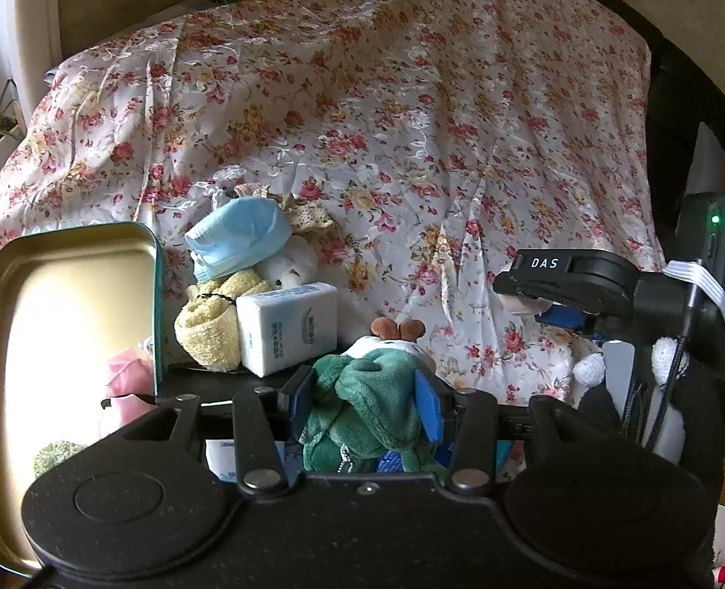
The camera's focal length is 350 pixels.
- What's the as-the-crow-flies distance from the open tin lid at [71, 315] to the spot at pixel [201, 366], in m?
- 0.135 m
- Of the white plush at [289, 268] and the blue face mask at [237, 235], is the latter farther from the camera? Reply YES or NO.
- NO
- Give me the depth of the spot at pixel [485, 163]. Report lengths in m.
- 0.432 m
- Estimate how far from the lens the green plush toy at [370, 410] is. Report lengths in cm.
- 12.1 cm
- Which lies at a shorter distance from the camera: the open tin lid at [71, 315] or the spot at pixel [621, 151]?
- The open tin lid at [71, 315]
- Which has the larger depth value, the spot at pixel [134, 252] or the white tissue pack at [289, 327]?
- The spot at pixel [134, 252]
